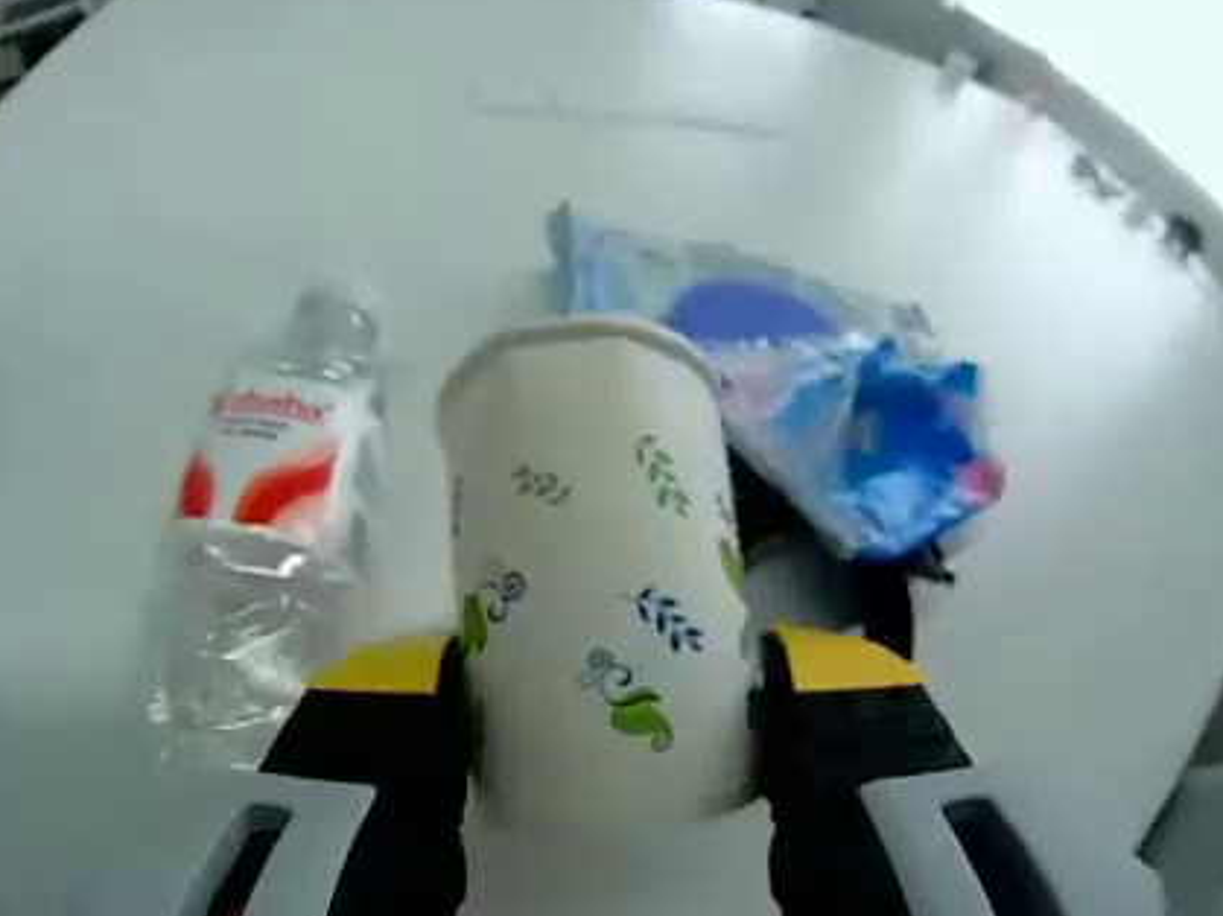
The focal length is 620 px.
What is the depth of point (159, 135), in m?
0.316
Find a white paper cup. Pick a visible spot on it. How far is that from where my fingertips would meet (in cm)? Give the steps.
Where the fingertips would meet: at (584, 613), depth ≈ 12.4 cm
White paper cup: at (602, 616), depth ≈ 8.5 cm
Forward = object depth - fingertip depth = 8.5 - 12.4 = -3.9 cm
Right of the fingertips ≈ 0.3 cm
Down from the fingertips ≈ -1.5 cm
Distance = sqrt(forward^2 + right^2 + down^2) = sqrt((-3.9)^2 + 0.3^2 + (-1.5)^2) = 4.2 cm
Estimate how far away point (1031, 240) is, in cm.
54.4
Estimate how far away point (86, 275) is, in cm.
22.6
